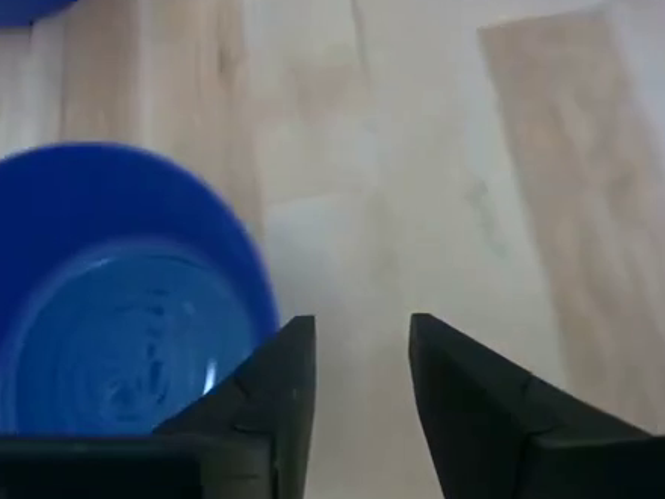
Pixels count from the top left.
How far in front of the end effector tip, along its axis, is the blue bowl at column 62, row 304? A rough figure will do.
Approximately 0.06 meters.
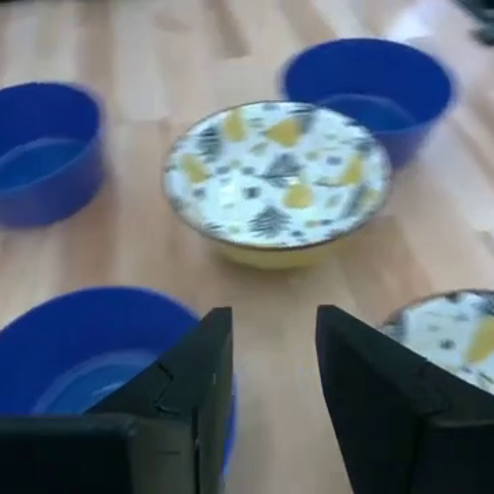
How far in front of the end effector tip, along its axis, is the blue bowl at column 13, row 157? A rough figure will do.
Approximately 0.26 meters.
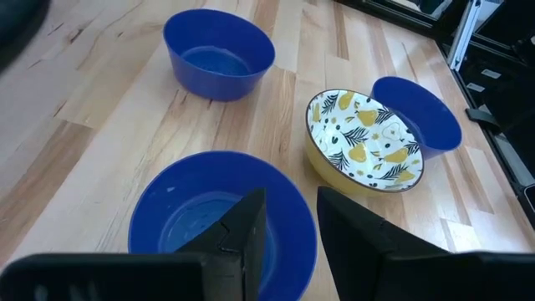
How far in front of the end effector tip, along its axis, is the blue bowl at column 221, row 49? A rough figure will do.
Approximately 0.28 meters.
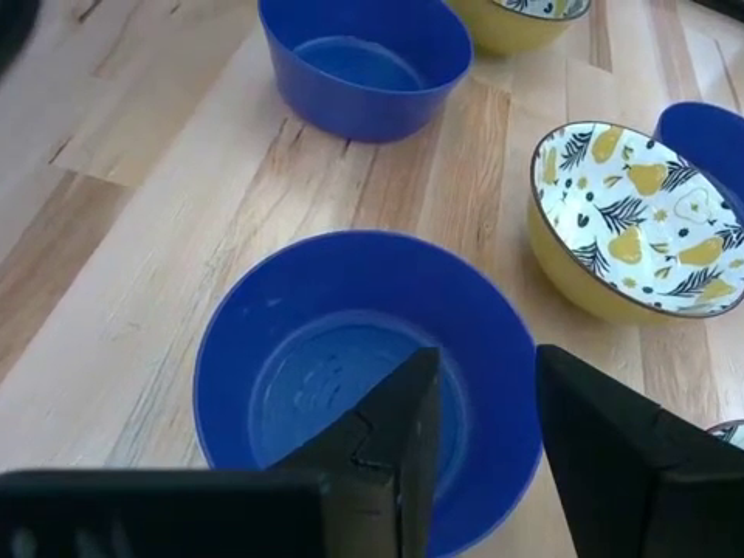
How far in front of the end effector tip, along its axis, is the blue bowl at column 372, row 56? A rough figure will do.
Approximately 0.27 meters.
